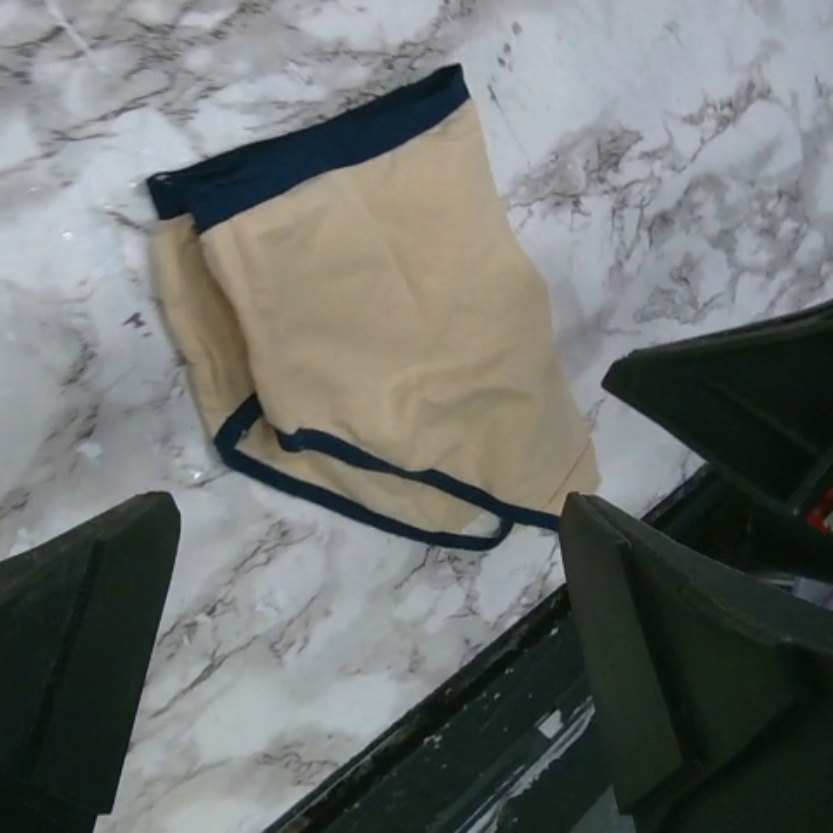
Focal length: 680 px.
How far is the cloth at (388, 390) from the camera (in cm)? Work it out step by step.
Physical span ≈ 18.8 cm
Opposite edges: (293, 133), (445, 543)
Span in pixels = √((445 − 293)² + (543 − 133)²) = 437 px
Distance = focal length × physical span / span in pixels = 680 × 18.8 / 437 = 29.3 cm
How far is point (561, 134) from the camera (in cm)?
34.0
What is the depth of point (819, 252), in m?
0.50
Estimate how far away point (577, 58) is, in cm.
34.1
